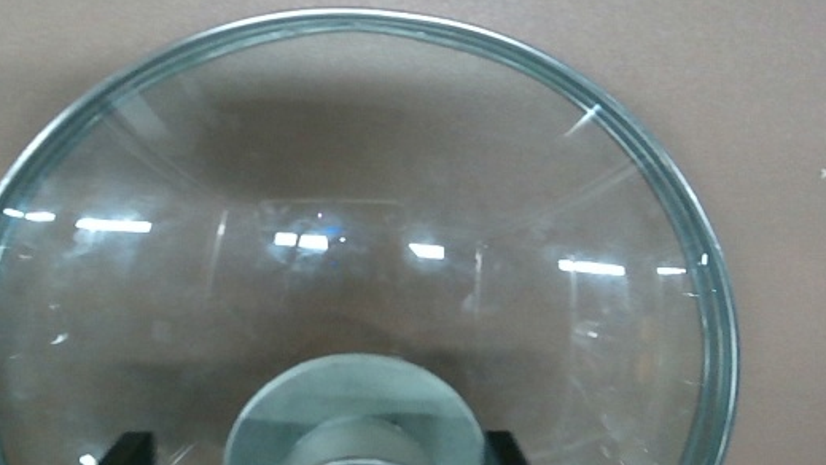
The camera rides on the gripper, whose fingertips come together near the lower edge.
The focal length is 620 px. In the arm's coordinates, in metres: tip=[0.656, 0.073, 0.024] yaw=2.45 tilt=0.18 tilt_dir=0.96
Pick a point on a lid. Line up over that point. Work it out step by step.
Lid: pixel (306, 185)
Spot straight below the gripper: (319, 450)
Offset right in the image ≈ -0.003 m
Offset up in the image ≈ 0.065 m
Image right, in the arm's axes = (cos(yaw), sin(yaw)) = (cos(2.45), sin(2.45)) = (-0.770, 0.638)
Image up, in the arm's axes = (-sin(yaw), cos(yaw)) = (-0.638, -0.770)
Move = offset right * image right + offset up * image up = -0.003 * (-0.770, 0.638) + 0.065 * (-0.638, -0.770) = (-0.039, -0.052) m
New position = tip + move = (0.656, 0.073) + (-0.039, -0.052) = (0.617, 0.021) m
Length of the move = sqrt((-0.039)^2 + (-0.052)^2) = 0.065 m
Lined up before the move (within 0.02 m)? 0.065 >= 0.02, so no
